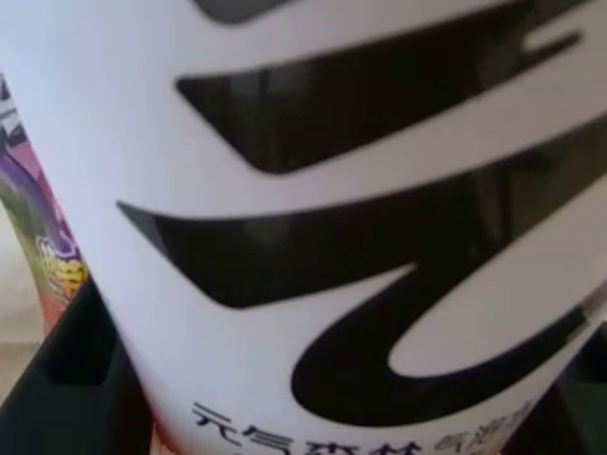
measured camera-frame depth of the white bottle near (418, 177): 4.6 cm
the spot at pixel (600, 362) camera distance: 8.9 cm
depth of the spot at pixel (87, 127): 4.9 cm
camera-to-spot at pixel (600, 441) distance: 7.3 cm
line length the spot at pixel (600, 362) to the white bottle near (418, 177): 6.0 cm
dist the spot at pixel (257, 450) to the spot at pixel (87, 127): 4.5 cm
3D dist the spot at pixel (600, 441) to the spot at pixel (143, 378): 5.8 cm
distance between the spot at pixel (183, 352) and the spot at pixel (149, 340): 0.5 cm
